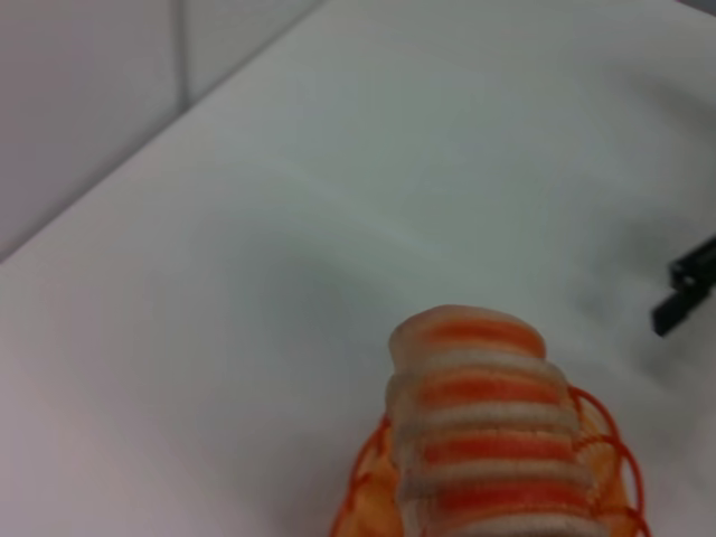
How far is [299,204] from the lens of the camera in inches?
17.41

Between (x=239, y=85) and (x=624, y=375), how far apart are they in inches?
12.79

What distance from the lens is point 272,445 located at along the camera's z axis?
0.345 meters

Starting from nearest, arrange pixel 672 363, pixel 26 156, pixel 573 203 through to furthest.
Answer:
pixel 26 156
pixel 672 363
pixel 573 203

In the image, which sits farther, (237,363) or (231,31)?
(231,31)

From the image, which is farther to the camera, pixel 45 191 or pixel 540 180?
pixel 540 180

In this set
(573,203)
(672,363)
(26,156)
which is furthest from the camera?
(573,203)

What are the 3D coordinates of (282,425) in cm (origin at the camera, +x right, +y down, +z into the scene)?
(-3.5, 7.9, 35.1)

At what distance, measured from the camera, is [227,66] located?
0.481 meters

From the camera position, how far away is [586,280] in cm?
43.3

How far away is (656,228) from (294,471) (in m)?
0.298

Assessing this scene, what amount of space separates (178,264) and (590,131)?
1.061 feet

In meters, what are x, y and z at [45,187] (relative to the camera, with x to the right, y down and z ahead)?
(-0.167, -0.046, 0.376)

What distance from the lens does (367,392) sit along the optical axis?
14.51 inches

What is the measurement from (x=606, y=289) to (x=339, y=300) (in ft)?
0.558

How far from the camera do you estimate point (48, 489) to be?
1.049 ft

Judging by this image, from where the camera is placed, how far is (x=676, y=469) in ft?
1.191

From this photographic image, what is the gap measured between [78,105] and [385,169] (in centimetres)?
20.1

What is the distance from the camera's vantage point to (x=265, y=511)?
1.067ft

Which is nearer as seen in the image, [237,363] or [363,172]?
[237,363]

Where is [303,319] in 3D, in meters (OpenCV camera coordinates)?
(-0.027, 0.027, 0.391)

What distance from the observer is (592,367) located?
0.395 metres

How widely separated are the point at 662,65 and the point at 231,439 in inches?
18.84
